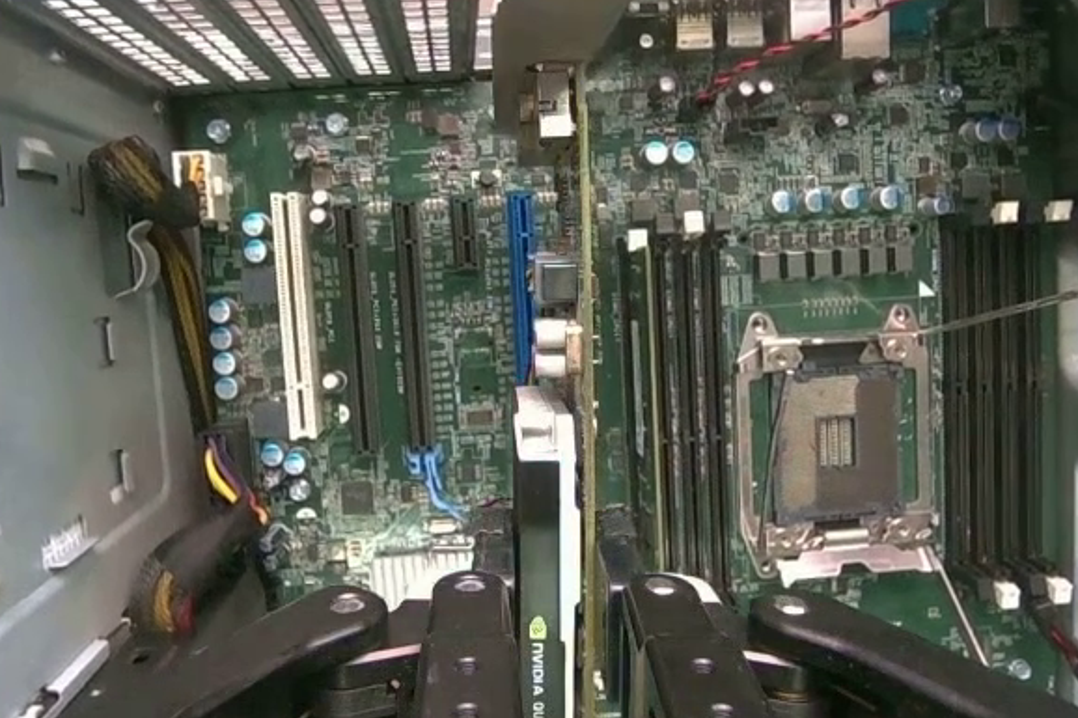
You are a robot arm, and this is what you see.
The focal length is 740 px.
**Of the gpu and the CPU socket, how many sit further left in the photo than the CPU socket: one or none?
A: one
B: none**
A

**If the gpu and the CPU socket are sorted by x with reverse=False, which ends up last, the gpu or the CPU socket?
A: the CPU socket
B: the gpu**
A

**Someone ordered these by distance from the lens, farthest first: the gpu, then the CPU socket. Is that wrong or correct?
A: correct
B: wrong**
B

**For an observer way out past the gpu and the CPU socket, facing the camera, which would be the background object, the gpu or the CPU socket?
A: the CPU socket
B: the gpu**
B

